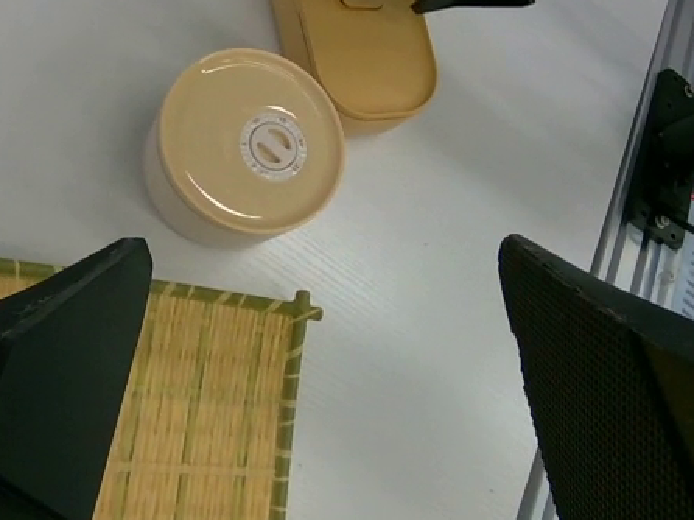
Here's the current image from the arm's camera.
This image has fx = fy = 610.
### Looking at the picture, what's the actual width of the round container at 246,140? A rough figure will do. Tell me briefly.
I'd say 12 centimeters.

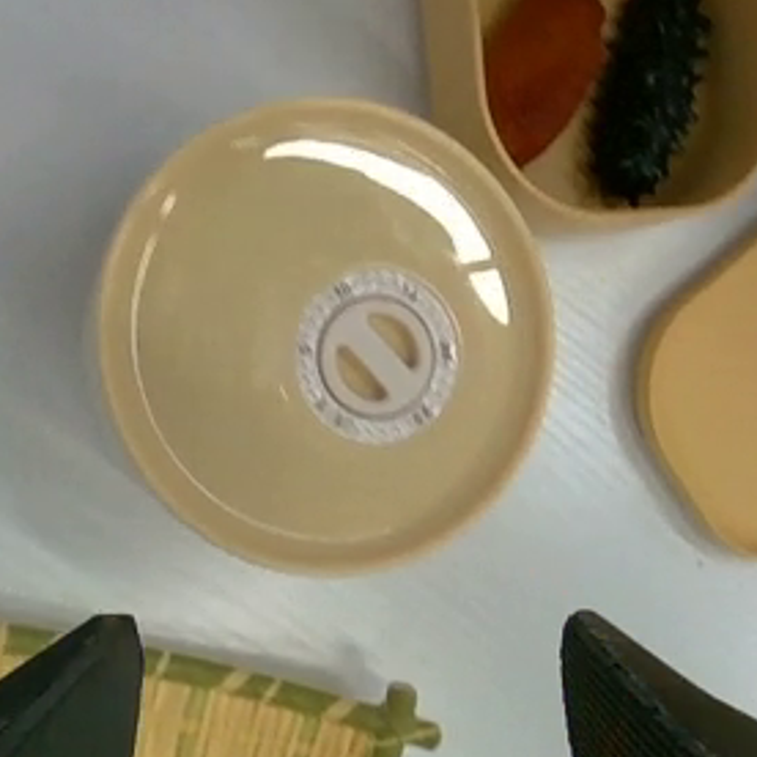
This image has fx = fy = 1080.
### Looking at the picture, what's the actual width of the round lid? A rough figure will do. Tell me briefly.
I'd say 11 centimeters.

